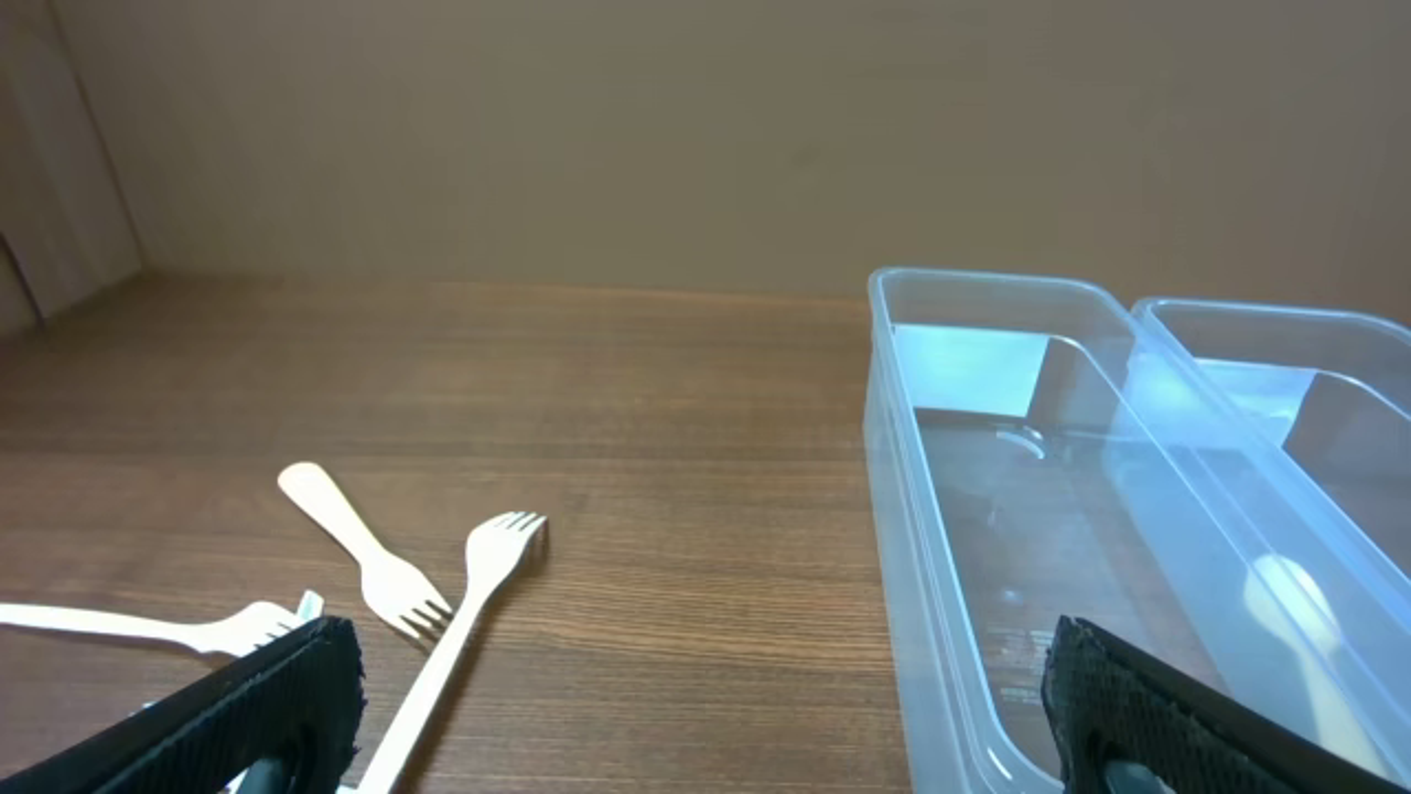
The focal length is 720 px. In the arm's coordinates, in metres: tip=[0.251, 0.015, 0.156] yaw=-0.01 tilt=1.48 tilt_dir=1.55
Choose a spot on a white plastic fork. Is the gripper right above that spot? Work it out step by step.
White plastic fork: at (497, 541)
Going straight down, the gripper lands: below the picture
Gap right in the picture ~ -0.093 m
Gap up in the picture ~ 0.187 m
Picture right, in the arm's axes = (cos(yaw), sin(yaw)) = (cos(-0.01), sin(-0.01)) = (1.000, -0.010)
Picture up, in the arm's axes = (-sin(yaw), cos(yaw)) = (0.010, 1.000)
Move = gap right * picture right + gap up * picture up = -0.093 * (1.000, -0.010) + 0.187 * (0.010, 1.000) = (-0.091, 0.188) m
New position = tip + move = (0.251, 0.015) + (-0.091, 0.188) = (0.160, 0.203) m
Distance to move = sqrt((-0.091)**2 + 0.188**2) = 0.209 m
Lined up (within 0.02 m)? 0.209 >= 0.02, so no
